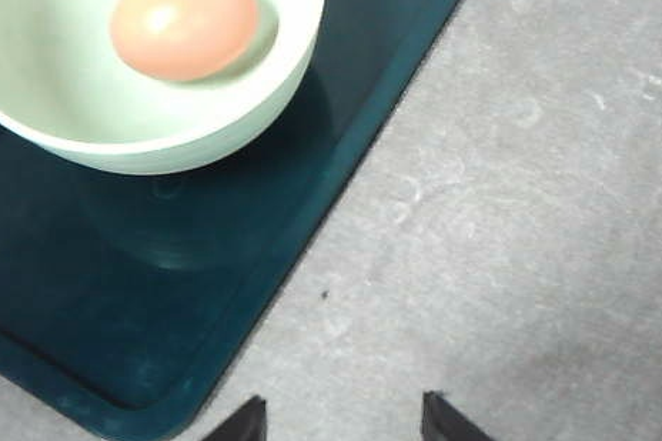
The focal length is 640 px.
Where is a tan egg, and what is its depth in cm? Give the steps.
Location: (183, 20)
Endpoints: (110, 22), (257, 22)
Size in the image = 257 − 110 = 147 px
True size ≈ 5.8 cm
Depth = focal length × true size ÷ size in the image = 640 × 5.8 ÷ 147 = 25.3 cm
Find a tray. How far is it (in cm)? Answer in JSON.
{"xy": [46, 291], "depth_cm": 25.3}
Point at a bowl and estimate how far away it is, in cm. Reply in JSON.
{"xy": [32, 79], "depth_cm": 25.3}
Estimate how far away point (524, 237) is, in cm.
25.9
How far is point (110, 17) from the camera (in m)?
0.28
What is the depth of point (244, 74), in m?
0.27
